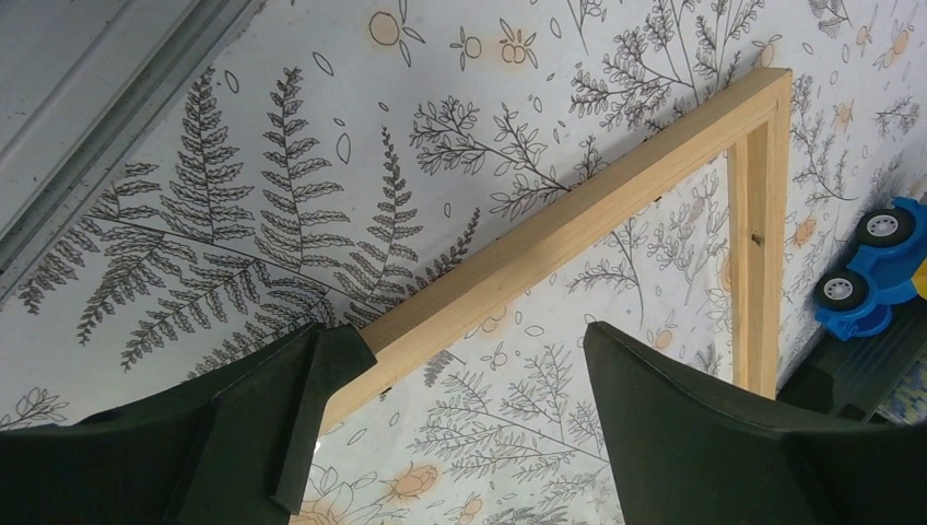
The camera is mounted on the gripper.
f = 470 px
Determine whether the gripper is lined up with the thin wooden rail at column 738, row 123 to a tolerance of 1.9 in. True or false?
false
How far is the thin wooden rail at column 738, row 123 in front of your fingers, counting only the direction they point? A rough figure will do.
approx. 0.09 m
